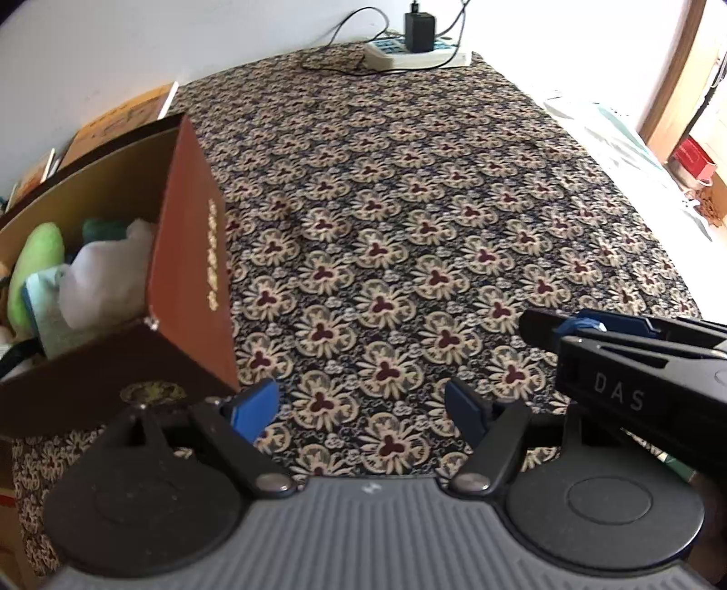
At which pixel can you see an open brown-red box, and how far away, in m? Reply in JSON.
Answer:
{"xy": [191, 254], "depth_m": 0.183}

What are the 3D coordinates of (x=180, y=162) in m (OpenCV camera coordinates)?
(-0.129, -0.092, 0.184)

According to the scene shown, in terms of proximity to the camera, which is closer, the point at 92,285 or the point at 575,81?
the point at 92,285

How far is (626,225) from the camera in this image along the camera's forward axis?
291 millimetres

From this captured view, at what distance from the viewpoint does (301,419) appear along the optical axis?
20.8 cm

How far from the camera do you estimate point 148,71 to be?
428 millimetres

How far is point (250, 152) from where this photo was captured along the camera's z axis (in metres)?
0.347

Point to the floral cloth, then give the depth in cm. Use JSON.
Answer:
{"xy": [409, 204], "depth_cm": 29.6}

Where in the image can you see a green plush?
(39, 259)

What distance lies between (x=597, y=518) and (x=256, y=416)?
0.107m

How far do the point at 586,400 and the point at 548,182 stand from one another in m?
0.303

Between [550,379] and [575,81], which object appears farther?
[575,81]

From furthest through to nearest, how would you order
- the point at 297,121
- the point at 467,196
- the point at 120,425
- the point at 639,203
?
the point at 639,203 > the point at 297,121 > the point at 467,196 > the point at 120,425

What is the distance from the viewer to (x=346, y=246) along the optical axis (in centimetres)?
27.5

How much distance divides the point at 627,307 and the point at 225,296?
1.110 feet

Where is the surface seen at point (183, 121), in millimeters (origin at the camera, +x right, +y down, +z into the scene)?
(-146, -136, 201)

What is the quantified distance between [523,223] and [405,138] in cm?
16.5

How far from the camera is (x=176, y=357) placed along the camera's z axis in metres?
0.147

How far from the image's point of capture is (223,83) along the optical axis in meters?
0.465

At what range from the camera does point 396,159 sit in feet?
1.080

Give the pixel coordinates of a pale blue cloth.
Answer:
(46, 309)
